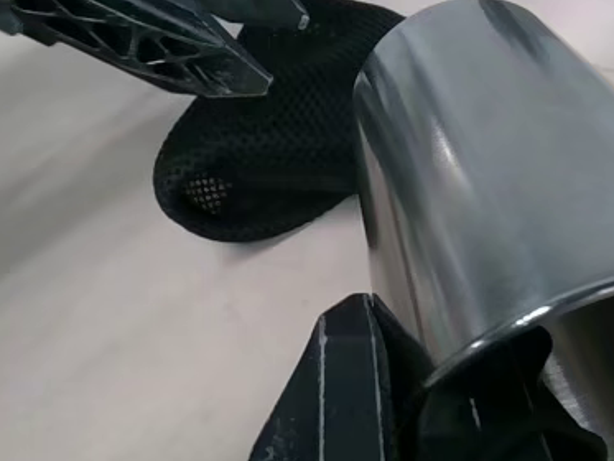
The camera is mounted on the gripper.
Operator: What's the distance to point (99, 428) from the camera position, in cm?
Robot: 19.7 cm.
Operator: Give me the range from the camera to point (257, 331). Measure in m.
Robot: 0.209 m.
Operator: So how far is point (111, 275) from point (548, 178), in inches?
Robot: 8.1 in.
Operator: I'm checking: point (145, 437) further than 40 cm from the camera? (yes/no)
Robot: No.
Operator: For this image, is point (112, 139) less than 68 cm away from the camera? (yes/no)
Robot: Yes.
